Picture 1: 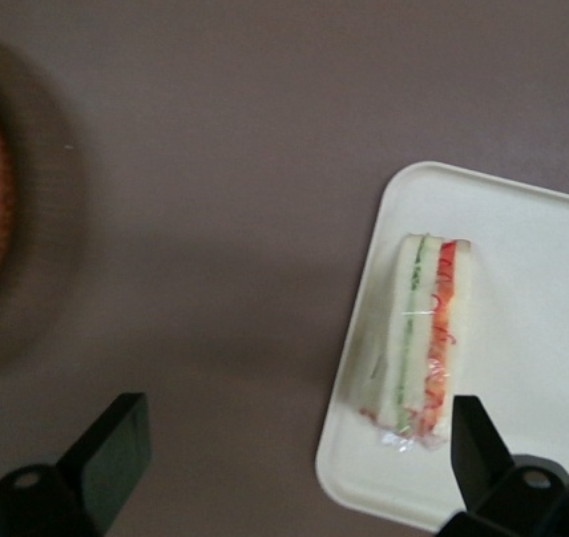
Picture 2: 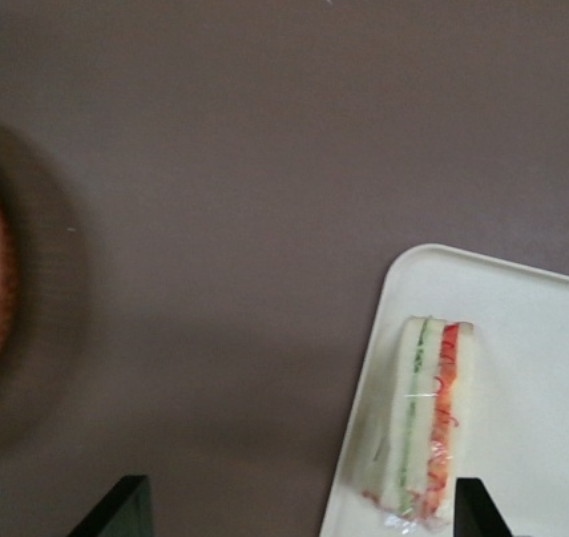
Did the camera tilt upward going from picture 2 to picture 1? No.
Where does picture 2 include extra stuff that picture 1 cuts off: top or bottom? Top.
